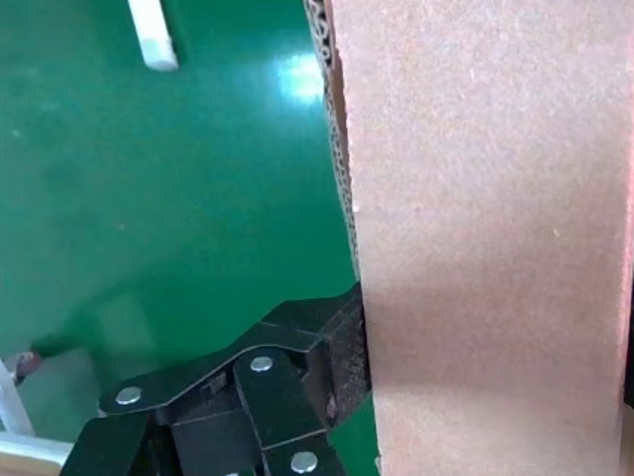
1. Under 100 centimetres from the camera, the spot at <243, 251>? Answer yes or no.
No.
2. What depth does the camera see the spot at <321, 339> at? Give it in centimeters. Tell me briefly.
About 13 centimetres.
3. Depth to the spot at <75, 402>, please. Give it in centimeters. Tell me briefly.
Roughly 215 centimetres from the viewpoint.
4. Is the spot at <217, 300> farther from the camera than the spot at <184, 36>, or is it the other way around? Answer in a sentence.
The spot at <217, 300>, it's more distant.
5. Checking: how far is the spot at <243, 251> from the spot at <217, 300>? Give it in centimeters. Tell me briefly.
roughly 18 centimetres
